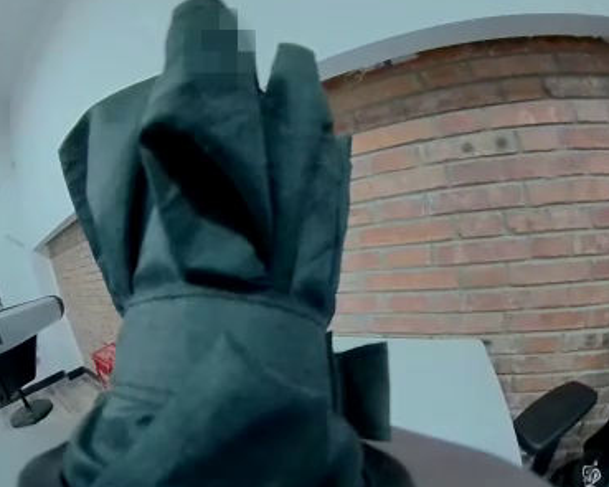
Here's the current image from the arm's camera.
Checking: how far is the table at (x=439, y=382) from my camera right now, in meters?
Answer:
approximately 0.475 m
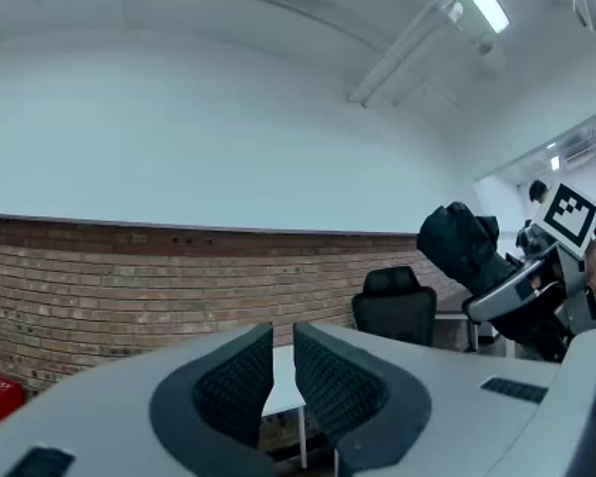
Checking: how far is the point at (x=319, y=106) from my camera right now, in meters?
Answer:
approximately 1.647 m
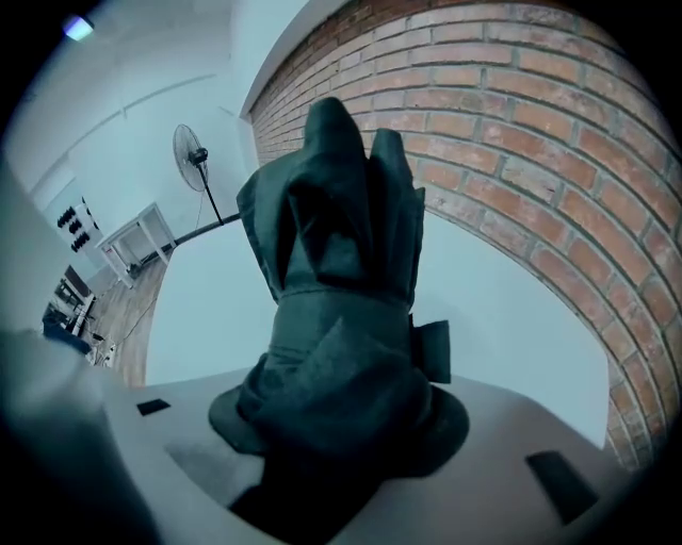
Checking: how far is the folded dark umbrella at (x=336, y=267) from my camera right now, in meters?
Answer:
approximately 0.098 m
